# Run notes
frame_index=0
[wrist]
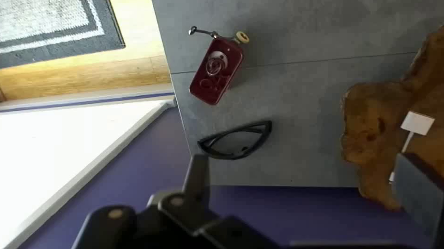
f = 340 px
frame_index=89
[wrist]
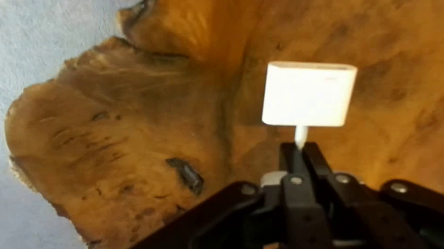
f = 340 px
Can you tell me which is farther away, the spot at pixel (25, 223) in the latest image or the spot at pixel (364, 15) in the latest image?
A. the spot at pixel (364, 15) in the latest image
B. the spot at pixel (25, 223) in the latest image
B. the spot at pixel (25, 223) in the latest image
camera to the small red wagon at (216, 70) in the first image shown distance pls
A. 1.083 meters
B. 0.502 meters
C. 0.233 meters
B. 0.502 meters
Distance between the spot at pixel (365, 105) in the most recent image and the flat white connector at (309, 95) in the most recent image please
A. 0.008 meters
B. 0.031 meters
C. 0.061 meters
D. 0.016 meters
C. 0.061 meters
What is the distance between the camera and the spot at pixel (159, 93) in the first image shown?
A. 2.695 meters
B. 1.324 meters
B. 1.324 meters
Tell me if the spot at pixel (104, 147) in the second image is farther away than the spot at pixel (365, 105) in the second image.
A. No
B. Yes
A. No
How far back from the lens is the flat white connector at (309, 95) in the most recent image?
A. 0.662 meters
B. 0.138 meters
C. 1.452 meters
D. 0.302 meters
B. 0.138 meters
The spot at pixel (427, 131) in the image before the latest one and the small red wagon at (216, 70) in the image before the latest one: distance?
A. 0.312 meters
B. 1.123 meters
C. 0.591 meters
A. 0.312 meters
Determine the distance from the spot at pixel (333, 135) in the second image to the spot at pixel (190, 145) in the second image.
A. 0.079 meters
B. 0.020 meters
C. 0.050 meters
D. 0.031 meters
A. 0.079 meters
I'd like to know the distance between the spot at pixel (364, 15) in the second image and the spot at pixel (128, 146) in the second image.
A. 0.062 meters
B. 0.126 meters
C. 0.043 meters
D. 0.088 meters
B. 0.126 meters
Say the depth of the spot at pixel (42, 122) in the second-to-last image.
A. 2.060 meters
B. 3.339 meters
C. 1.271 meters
C. 1.271 meters
